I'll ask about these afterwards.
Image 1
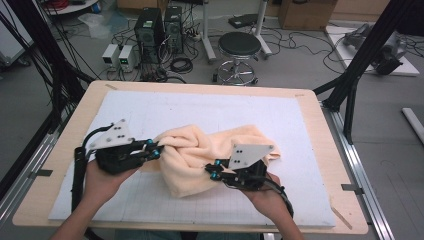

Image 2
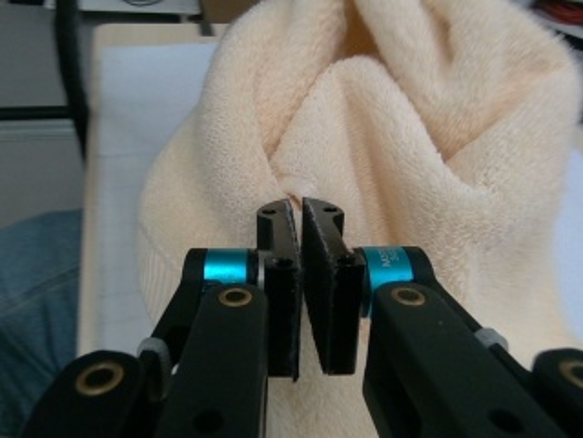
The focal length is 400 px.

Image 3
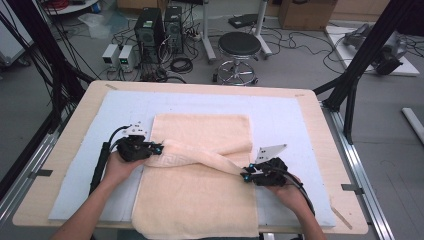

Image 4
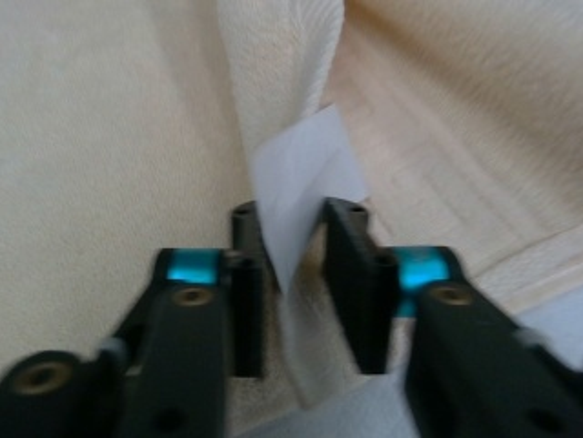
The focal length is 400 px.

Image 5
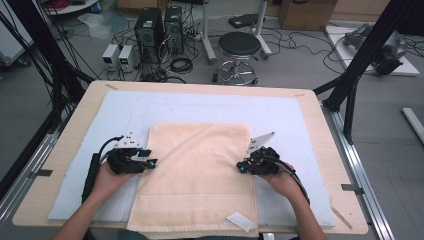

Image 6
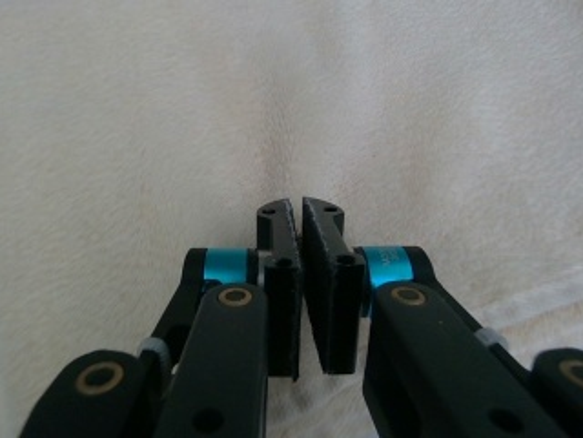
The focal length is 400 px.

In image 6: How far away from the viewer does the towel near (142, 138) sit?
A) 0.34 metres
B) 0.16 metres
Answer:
B
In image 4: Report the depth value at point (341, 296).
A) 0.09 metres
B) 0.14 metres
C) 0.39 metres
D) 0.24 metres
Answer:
A
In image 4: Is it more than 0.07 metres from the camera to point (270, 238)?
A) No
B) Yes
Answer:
B
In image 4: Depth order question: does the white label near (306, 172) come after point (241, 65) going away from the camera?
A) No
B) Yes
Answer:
A
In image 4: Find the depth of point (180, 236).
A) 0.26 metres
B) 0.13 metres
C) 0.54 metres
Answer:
B
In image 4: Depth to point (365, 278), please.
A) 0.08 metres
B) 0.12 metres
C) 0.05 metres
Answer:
A
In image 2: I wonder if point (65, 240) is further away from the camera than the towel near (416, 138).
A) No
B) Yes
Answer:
B
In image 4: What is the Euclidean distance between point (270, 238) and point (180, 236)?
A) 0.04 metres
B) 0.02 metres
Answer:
A
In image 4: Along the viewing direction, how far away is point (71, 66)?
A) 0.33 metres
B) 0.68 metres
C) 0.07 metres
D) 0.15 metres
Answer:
D
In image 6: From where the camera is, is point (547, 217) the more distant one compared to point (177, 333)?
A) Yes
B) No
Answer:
A
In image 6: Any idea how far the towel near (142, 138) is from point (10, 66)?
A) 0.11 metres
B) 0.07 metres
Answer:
B
